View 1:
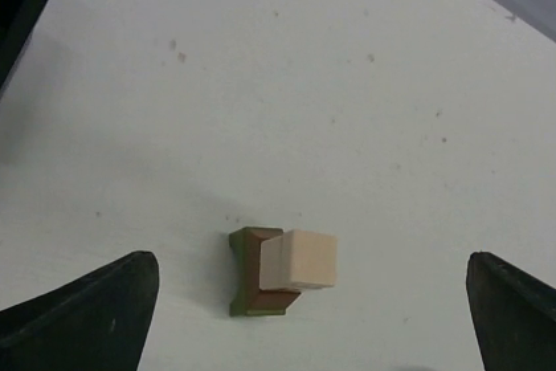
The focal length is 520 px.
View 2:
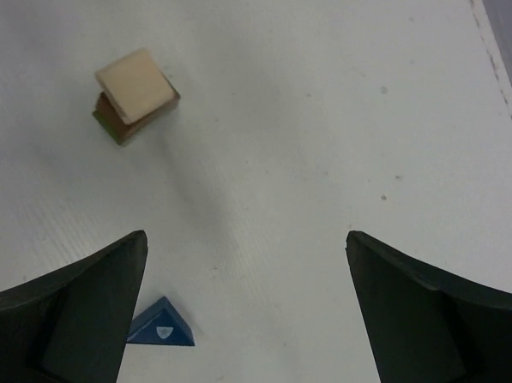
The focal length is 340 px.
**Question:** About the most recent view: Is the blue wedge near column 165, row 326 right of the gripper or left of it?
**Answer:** left

